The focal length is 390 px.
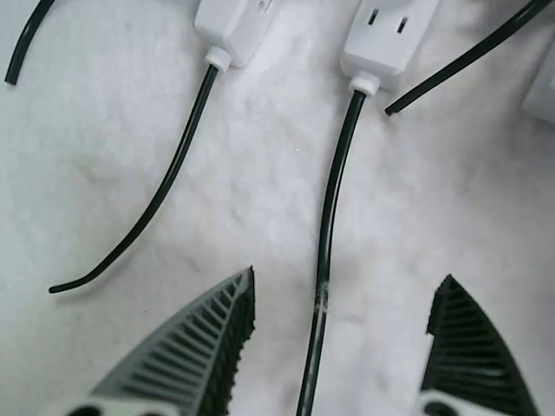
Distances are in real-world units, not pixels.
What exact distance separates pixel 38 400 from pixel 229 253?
0.106 metres

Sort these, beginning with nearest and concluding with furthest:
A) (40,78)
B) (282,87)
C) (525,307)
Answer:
(525,307)
(282,87)
(40,78)

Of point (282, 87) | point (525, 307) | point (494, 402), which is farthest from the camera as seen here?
point (282, 87)

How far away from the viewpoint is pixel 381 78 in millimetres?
149

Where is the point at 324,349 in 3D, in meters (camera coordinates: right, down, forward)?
(0.021, 0.055, 0.149)

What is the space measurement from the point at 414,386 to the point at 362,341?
0.076 ft

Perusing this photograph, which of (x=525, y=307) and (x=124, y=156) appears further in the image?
(x=124, y=156)

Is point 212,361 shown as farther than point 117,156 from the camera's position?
No

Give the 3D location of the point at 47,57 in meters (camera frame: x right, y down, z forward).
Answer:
(-0.105, -0.069, 0.187)

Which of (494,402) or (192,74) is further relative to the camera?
(192,74)

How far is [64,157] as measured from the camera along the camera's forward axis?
0.179m

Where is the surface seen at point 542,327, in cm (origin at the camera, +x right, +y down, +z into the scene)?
(9.5, 4.3, 13.7)

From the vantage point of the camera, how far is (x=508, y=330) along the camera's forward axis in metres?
0.138

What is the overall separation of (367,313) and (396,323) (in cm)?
1.1

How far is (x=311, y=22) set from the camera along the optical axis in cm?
16.3

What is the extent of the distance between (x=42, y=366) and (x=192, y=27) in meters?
0.161

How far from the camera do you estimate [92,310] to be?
169 millimetres

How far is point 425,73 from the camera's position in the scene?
152 mm

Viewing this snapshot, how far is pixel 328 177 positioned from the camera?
0.155m

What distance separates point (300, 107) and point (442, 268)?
82mm

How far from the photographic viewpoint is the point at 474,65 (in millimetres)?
149

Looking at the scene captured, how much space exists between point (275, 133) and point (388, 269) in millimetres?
70

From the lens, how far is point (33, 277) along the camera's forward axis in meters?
0.176
